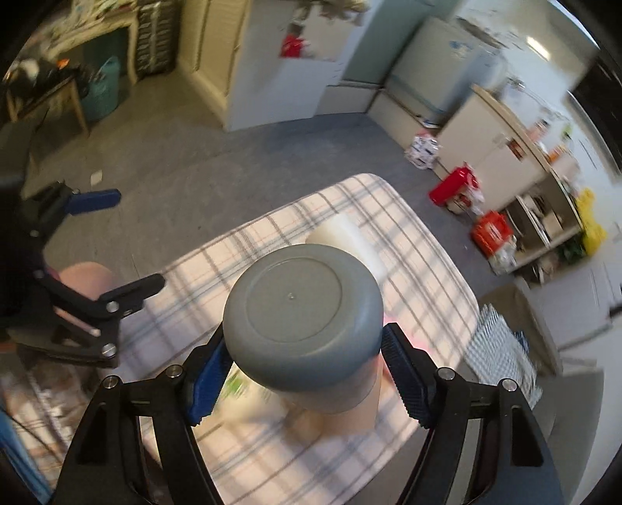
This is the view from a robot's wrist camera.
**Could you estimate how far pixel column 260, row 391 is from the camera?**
192 mm

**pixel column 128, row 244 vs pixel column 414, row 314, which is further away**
Pixel column 128, row 244

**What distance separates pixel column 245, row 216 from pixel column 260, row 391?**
824 mm

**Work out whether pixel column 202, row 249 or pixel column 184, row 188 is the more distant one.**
Pixel column 184, row 188

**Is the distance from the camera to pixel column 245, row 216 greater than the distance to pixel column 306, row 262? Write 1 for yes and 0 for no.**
1

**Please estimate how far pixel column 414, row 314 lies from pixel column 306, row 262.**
316 mm

